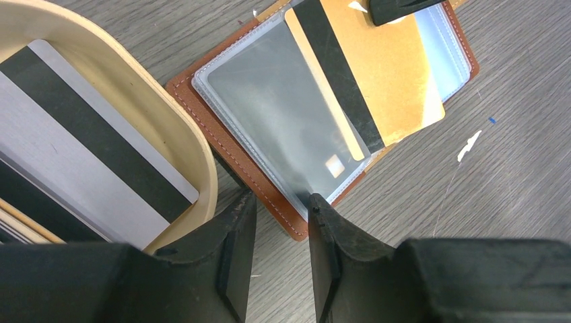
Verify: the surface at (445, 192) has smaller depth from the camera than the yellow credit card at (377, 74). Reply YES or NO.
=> NO
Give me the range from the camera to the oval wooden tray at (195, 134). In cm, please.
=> 10.0cm
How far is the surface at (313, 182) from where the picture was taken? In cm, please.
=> 15.3cm
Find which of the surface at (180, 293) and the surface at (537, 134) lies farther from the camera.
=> the surface at (537, 134)
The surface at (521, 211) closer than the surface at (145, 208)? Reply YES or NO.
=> NO
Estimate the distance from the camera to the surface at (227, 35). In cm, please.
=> 14.1cm
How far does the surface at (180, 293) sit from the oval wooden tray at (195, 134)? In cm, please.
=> 6.1cm
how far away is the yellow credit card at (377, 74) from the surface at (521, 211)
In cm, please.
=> 18.1cm
